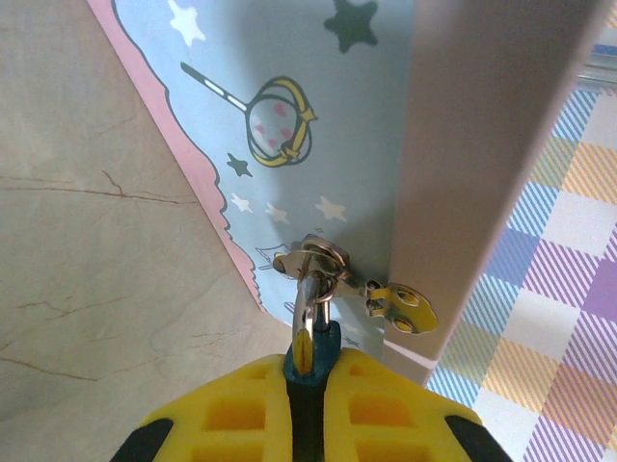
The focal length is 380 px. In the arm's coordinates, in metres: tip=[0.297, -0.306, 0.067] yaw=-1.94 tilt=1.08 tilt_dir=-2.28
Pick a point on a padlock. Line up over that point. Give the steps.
Padlock: pixel (323, 351)
Spot straight below the gripper: (161, 299)
Offset right in the image ≈ 0.001 m
Offset up in the image ≈ 0.013 m (measured parallel to the ground, though from here the point appears below the landing spot)
Image right, in the arm's axes = (cos(yaw), sin(yaw)) = (cos(-1.94), sin(-1.94)) = (-0.361, -0.933)
Image up, in the arm's axes = (-sin(yaw), cos(yaw)) = (0.933, -0.361)
Move = offset right · image right + offset up · image up = 0.001 · (-0.361, -0.933) + 0.013 · (0.933, -0.361) = (0.012, -0.006) m
New position = tip + move = (0.297, -0.306) + (0.012, -0.006) = (0.309, -0.312) m
Distance to move = √(0.012² + (-0.006)²) = 0.013 m
Lined up before moving (within 0.02 m)? 0.013 < 0.02, so yes
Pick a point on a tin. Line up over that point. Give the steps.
Tin: pixel (318, 144)
Spot straight below the gripper: (161, 299)
Offset right in the image ≈ 0.011 m
Offset up in the image ≈ 0.057 m
Image right, in the arm's axes = (cos(yaw), sin(yaw)) = (cos(-1.94), sin(-1.94)) = (-0.361, -0.933)
Image up, in the arm's axes = (-sin(yaw), cos(yaw)) = (0.933, -0.361)
Move = offset right · image right + offset up · image up = 0.011 · (-0.361, -0.933) + 0.057 · (0.933, -0.361) = (0.049, -0.031) m
New position = tip + move = (0.297, -0.306) + (0.049, -0.031) = (0.346, -0.337) m
Distance to move = √(0.049² + (-0.031)²) = 0.058 m
Lined up before moving (within 0.02 m)? 0.058 ≥ 0.02, so no
